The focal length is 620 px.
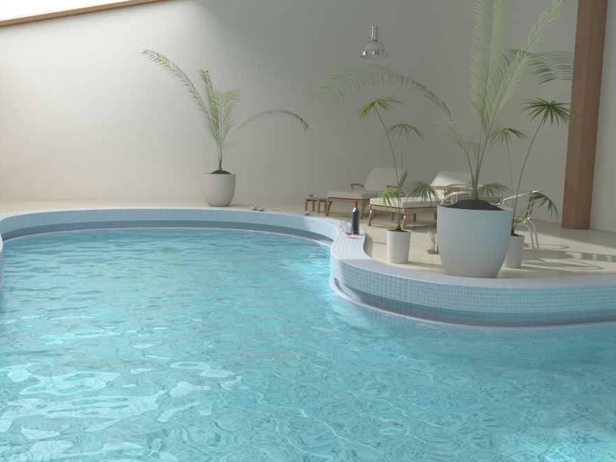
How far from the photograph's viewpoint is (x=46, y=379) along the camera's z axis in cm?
352

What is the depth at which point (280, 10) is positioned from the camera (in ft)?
43.0

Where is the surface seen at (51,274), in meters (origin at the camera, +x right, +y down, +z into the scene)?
(-2.69, 0.46, 6.40)

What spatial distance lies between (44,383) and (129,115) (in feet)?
32.0

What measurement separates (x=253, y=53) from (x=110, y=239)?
5.87 metres

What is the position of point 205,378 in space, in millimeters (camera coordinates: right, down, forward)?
(-602, 871, 3630)

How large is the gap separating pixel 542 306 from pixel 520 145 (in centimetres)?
748

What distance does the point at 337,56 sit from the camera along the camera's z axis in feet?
44.7

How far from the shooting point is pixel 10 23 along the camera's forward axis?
1142 cm

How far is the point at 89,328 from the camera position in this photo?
4536 mm

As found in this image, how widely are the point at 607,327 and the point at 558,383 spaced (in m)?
1.63

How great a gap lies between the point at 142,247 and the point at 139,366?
4781 millimetres

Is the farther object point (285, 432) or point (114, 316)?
point (114, 316)

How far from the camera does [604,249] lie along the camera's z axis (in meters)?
7.80

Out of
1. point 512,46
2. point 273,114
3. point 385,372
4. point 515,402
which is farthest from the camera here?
point 273,114

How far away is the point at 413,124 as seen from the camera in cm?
1441

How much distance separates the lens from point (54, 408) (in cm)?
314

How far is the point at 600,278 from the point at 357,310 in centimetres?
212

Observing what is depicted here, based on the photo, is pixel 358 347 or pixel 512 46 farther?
pixel 512 46

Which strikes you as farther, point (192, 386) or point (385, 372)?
point (385, 372)

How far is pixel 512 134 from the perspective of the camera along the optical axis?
12.0 m

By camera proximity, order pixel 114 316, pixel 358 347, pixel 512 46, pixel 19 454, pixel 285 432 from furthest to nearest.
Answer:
pixel 512 46 → pixel 114 316 → pixel 358 347 → pixel 285 432 → pixel 19 454

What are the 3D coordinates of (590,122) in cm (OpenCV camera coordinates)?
(450, -173, 991)
